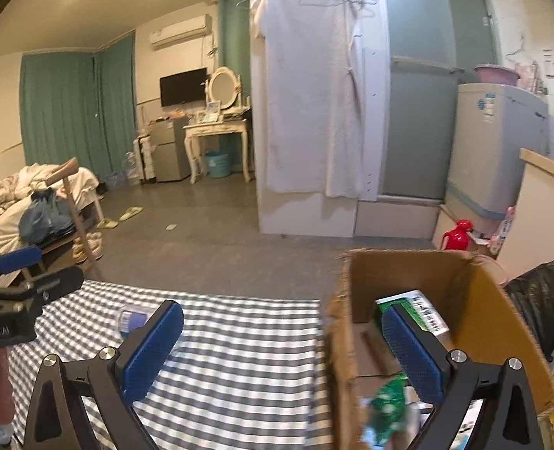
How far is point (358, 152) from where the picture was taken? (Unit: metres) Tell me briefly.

Point (358, 152) lies at roughly 1.252 m from the camera.

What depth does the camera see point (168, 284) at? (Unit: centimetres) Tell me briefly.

In camera coordinates, point (168, 284) has a depth of 116.3 cm.

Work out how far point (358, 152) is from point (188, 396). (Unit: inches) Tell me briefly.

Point (358, 152) and point (188, 396) are 52.2 in apart.

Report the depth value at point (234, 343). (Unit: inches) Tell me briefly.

Along the camera's viewing axis, point (234, 343) is 11.5 in out.

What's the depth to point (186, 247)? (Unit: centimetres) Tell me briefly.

Measured from the camera, point (186, 247) is 149.8 cm away.

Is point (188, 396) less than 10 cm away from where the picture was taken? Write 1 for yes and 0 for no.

0

